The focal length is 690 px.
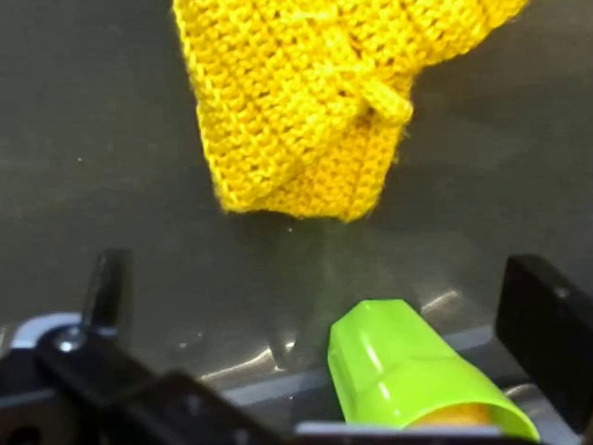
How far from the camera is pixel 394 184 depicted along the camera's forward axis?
41.1cm

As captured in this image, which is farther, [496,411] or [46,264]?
[46,264]

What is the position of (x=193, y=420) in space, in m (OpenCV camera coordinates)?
(-0.013, 0.026, 0.089)

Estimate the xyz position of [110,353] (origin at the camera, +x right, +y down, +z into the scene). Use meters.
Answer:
(-0.030, 0.022, 0.110)

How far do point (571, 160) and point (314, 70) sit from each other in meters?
0.196

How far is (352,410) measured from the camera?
38.2cm

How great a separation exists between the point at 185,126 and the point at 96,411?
0.928 ft

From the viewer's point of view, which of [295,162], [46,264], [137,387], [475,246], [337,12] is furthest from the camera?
[475,246]

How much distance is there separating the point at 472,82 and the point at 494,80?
0.012 m

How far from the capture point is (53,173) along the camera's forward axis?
359 millimetres

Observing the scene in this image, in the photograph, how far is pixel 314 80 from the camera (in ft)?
1.015

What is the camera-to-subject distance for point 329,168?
1.156 ft

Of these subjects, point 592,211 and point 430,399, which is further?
point 592,211

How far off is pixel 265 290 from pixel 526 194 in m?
0.165

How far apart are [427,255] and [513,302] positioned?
0.892 feet

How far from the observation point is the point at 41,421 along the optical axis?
0.107m

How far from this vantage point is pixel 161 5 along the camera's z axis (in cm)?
33.5

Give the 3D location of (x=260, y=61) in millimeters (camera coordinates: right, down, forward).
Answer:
(-16, -72, 304)

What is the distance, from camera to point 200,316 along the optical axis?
0.420 meters

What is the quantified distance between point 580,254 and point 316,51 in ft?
0.805

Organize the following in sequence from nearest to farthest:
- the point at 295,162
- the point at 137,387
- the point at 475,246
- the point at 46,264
the point at 137,387 → the point at 295,162 → the point at 46,264 → the point at 475,246

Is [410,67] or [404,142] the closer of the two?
[410,67]

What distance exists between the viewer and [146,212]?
1.251ft
